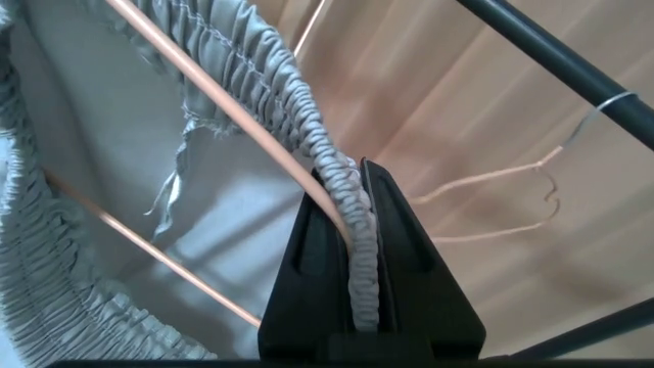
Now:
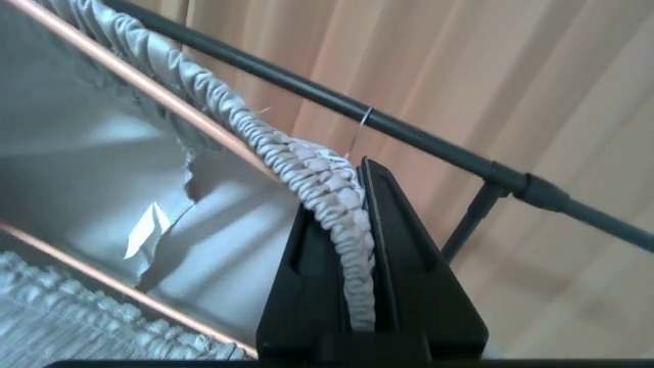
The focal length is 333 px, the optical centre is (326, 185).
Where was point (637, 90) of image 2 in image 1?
out of view
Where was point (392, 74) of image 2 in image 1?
[608, 54]
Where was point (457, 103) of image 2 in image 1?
out of view
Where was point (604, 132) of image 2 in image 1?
out of view
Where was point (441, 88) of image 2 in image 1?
out of view
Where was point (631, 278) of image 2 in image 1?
out of view
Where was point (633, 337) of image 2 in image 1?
out of view
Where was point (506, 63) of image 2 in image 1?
out of view
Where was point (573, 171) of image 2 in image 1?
out of view
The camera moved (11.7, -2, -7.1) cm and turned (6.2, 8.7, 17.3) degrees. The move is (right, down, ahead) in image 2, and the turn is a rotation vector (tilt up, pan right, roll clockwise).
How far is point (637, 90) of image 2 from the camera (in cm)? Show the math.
Match in image 1: out of view, so can't triangulate
Depth by eye ≈ 48.4 cm
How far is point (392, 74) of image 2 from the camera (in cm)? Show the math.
Match in image 1: (608, 54)
Lens distortion: small
Without the rotation = (608, 54) rotated by (-6.2, -8.7, -17.3) degrees = (484, 44)
Shift in x = 484 − 392 = 92 px
Pixels from centre = 484 − 326 = 158 px
Depth = (focal length × move right − pixels from centre × move ahead) ÷ shift = (333 × 11.7 − 158 × (-7.1)) ÷ 92 = (3896.1 − (-1121.8)) ÷ 92 = 5017.9 ÷ 92 = 54.5 cm
